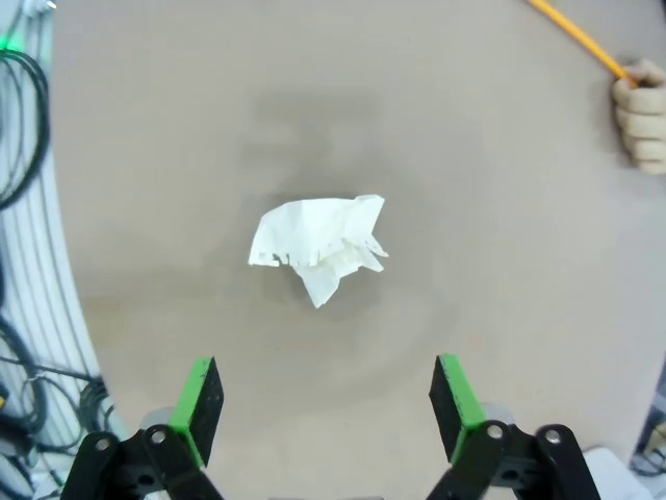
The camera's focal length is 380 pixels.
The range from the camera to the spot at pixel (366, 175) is 24.8 centimeters.
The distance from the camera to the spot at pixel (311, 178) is 24.6 centimeters.
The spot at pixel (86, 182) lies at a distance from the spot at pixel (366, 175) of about 20.4 centimeters.
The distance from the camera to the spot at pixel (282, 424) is 29.0 centimeters.
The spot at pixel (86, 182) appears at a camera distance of 23.2 centimeters.
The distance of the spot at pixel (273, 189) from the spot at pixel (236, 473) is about 25.3 centimeters.
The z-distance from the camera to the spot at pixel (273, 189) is 24.6 centimeters.
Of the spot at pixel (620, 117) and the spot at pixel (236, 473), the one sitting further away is the spot at pixel (236, 473).
